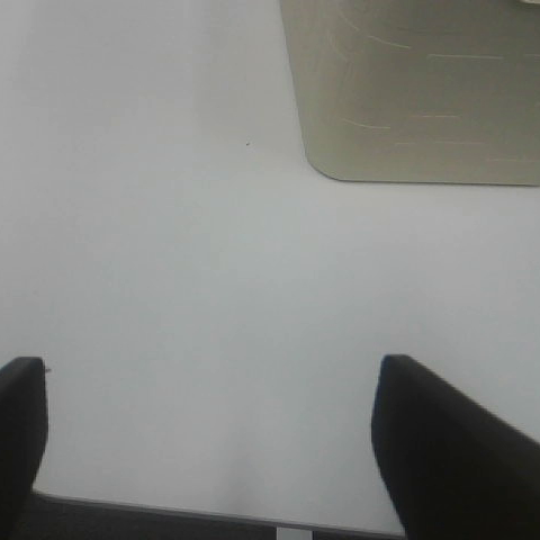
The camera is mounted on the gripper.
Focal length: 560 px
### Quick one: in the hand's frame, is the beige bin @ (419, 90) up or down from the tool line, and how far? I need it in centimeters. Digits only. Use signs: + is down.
-3.9

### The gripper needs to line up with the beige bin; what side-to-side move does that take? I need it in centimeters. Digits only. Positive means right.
13.7

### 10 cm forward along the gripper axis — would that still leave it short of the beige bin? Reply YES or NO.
YES

